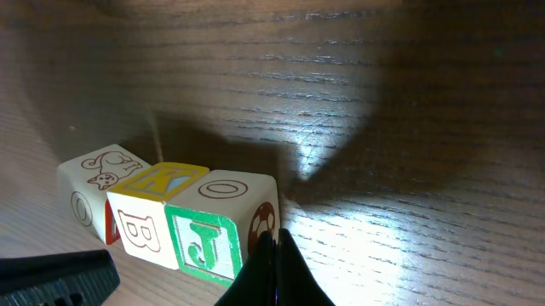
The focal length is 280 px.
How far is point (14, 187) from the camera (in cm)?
21.6
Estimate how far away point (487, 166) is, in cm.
7.4
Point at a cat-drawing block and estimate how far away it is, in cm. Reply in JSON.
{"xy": [97, 170], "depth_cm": 12.1}
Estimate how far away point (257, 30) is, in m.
0.088
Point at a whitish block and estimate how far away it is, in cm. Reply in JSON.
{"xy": [220, 213], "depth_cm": 8.4}
